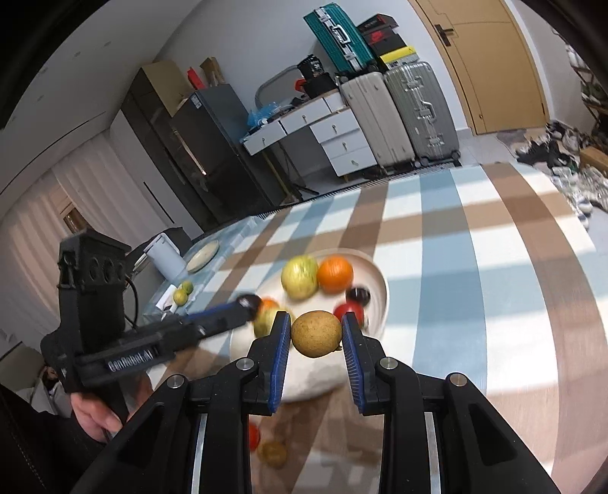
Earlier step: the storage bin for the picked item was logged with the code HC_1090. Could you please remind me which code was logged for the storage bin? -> The storage bin was logged with the code HC_1090.
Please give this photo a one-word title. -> Gripping
Guess how far the point at (x=475, y=198) is from the lens. (in centimeters) -> 28.4
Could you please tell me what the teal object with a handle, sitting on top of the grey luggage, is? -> A teal suitcase
Please report the distance between the lens and the brownish round fruit at (x=316, y=334). (in centimeters) -> 11.2
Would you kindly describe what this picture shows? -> A black gripper holds a round brownish item above a checked tablecloth with a plate of fruit, while suitcases, a white desk and a wooden door stand in the background.
Which of the two, the plate at (x=376, y=281) or the point at (x=270, y=352), is further from the camera? -> plate at (x=376, y=281)
